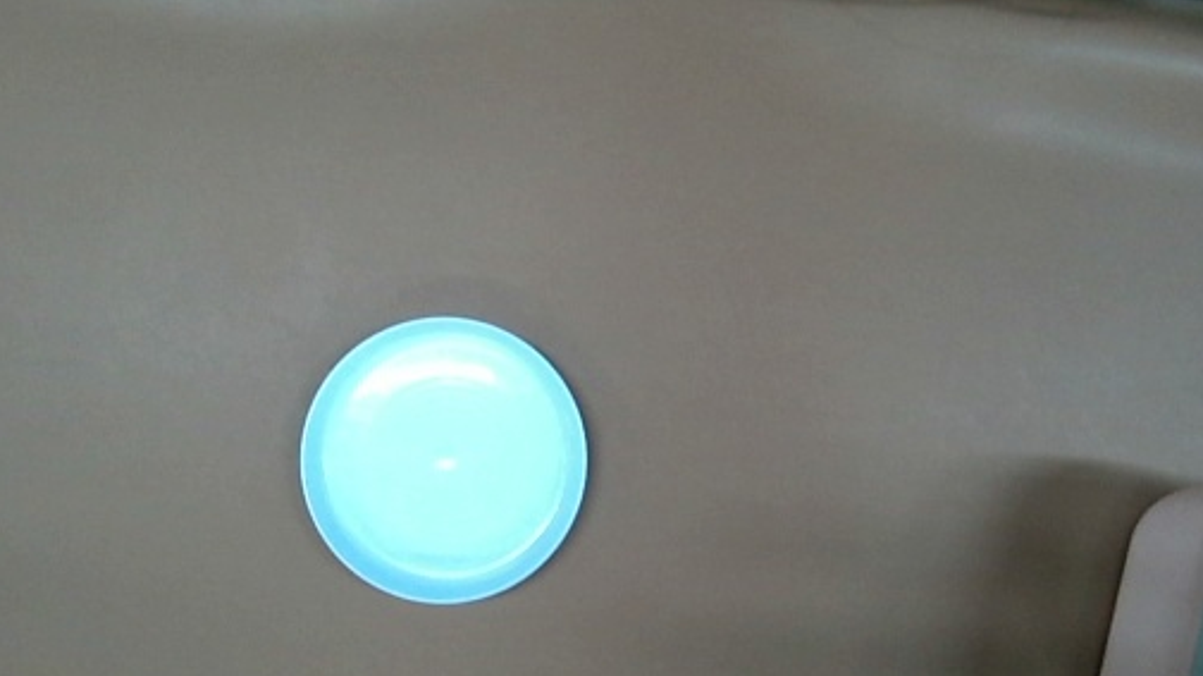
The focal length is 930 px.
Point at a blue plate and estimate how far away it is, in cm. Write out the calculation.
Location: (447, 462)
Edges: (299, 462), (590, 462)
Size in pixels = 590 - 299 = 291 px
True size: about 18.9 cm
Distance from the camera = focal length * true size / size in pixels = 930 * 18.9 / 291 = 60.4 cm
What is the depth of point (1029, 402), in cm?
62.9
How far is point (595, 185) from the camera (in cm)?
62.5
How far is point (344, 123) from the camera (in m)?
0.621
